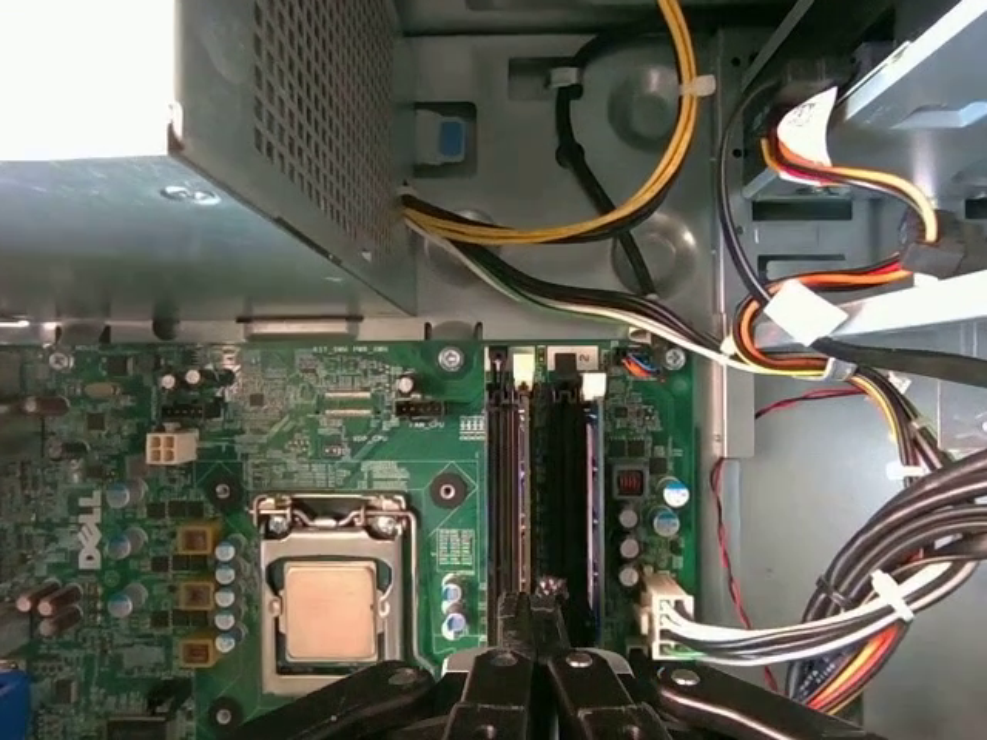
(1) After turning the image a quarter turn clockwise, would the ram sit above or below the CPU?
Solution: Below.
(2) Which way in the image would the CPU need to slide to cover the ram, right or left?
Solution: Right.
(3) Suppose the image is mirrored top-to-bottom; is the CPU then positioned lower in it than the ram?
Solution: No.
